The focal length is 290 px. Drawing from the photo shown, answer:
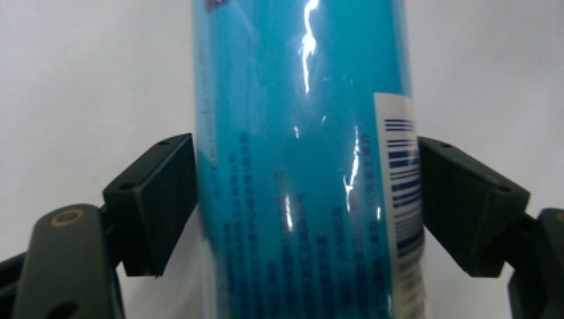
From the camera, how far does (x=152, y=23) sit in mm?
109

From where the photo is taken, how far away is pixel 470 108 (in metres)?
0.12

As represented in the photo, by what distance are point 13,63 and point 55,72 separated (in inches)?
0.57

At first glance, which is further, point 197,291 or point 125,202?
point 197,291

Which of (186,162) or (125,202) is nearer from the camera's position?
(125,202)

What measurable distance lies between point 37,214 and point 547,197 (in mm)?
201

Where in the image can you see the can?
(299, 165)

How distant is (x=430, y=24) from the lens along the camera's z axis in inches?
4.62

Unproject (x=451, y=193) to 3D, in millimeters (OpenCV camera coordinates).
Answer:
(47, 9, 80)

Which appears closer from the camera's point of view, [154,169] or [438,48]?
[154,169]

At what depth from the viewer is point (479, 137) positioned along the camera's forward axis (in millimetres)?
118

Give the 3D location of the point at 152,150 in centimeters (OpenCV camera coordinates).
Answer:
(-3.8, -0.3, 8.4)

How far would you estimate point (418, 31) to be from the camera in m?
0.12

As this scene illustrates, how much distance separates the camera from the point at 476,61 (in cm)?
11.9

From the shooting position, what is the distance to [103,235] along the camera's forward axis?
0.200 ft

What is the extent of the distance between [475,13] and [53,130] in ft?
0.57

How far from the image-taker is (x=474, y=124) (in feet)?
0.39

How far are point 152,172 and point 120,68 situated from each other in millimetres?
59
